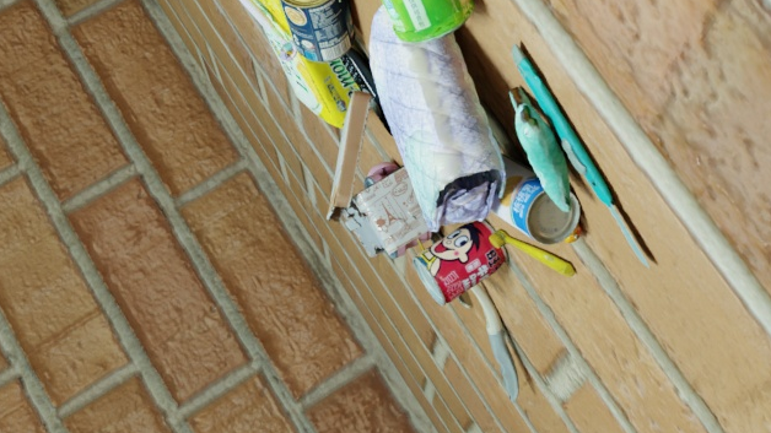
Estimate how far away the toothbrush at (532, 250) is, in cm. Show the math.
Edge pixels: (491, 234), (575, 273)
Actual span parallel to the image plane ≈ 9.7 cm
Apparent span = √((575 − 491)² + (273 − 234)²) = 93 px
Focal length ≈ 1130 px
Distance = focal length × actual span / apparent span = 1130 × 9.7 / 93 = 117.9 cm
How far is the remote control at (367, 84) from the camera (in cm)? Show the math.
Edge pixels: (345, 53), (389, 129)
Actual span parallel to the image plane ≈ 10.9 cm
Apparent span = √((389 − 345)² + (129 − 53)²) = 88 px
Distance = focal length × actual span / apparent span = 1130 × 10.9 / 88 = 140.0 cm
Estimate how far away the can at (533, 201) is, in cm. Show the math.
Edge pixels: (505, 181), (579, 228)
Actual span parallel to the image plane ≈ 8.0 cm
Apparent span = √((579 − 505)² + (228 − 181)²) = 88 px
Distance = focal length × actual span / apparent span = 1130 × 8.0 / 88 = 102.7 cm
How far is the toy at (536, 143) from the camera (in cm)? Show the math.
Edge pixels: (515, 88), (572, 211)
Actual span parallel to the image plane ≈ 11.3 cm
Apparent span = √((572 − 515)² + (211 − 88)²) = 136 px
Distance = focal length × actual span / apparent span = 1130 × 11.3 / 136 = 93.9 cm
